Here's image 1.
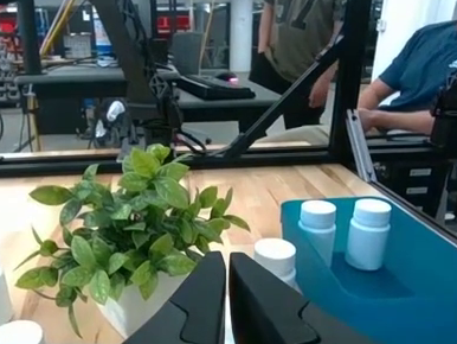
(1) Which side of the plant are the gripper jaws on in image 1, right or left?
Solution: right
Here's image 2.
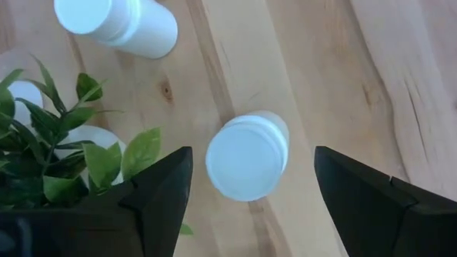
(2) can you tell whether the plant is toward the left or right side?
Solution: left
